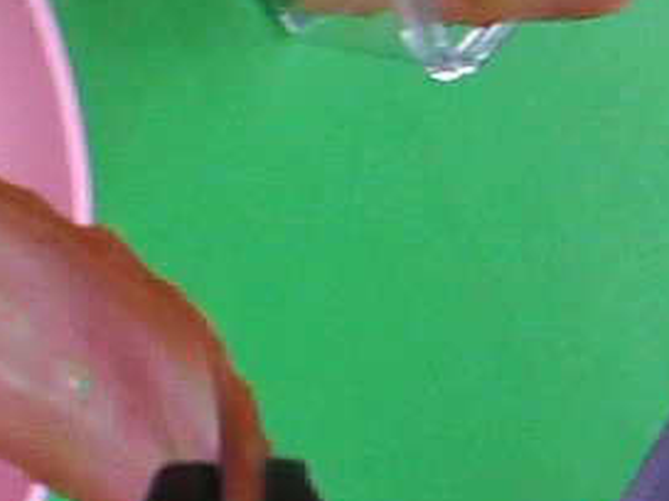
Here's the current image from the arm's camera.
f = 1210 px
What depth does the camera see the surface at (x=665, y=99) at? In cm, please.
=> 43 cm.
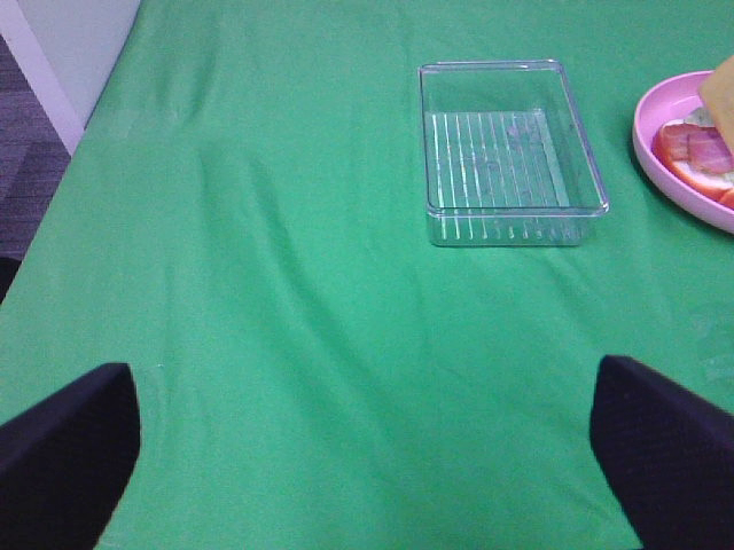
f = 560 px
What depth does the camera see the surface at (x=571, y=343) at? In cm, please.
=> 40 cm.
